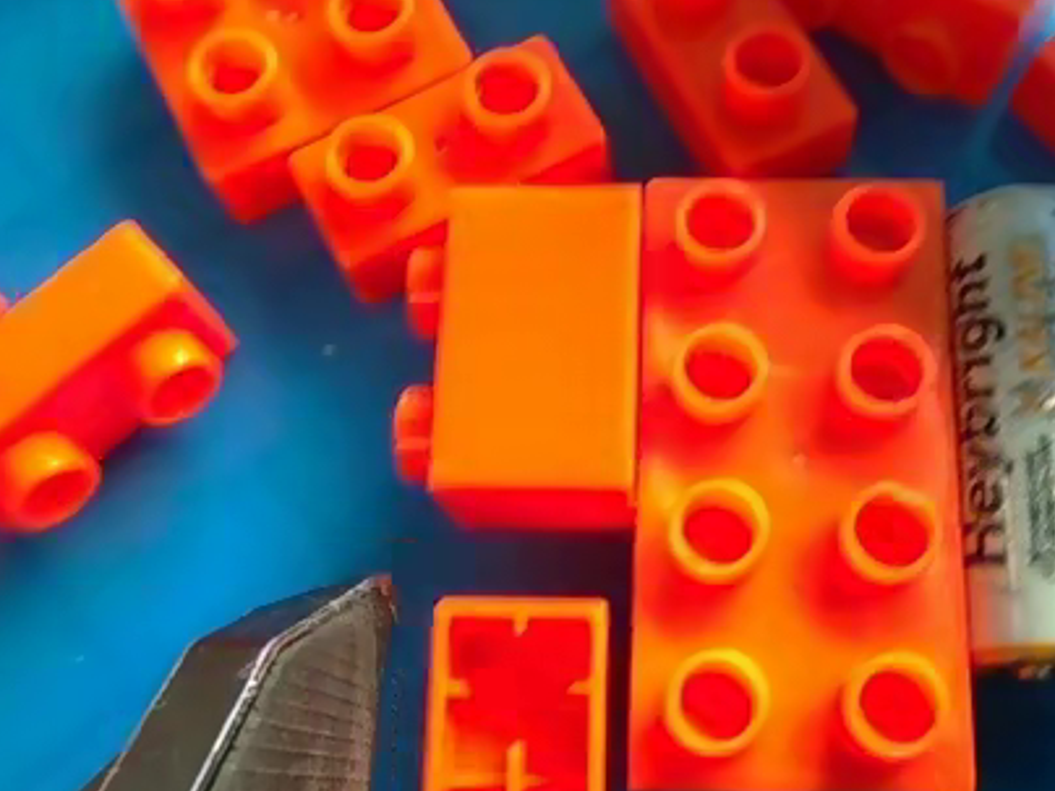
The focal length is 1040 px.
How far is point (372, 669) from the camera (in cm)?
9.4
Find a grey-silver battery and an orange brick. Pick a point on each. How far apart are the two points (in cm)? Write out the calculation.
Grey-silver battery: at (1035, 518), depth ≈ 9.3 cm
Orange brick: at (803, 601), depth ≈ 9.1 cm
Offset across the image ≈ 2.3 cm
Depth offset = 9.3 − 9.1 = 0.2 cm
Total distance = √(offset across the image² + depth offset²) = √(2.3² + 0.2²) = 2.3 cm
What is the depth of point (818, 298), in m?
0.100
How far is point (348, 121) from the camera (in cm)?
10.9
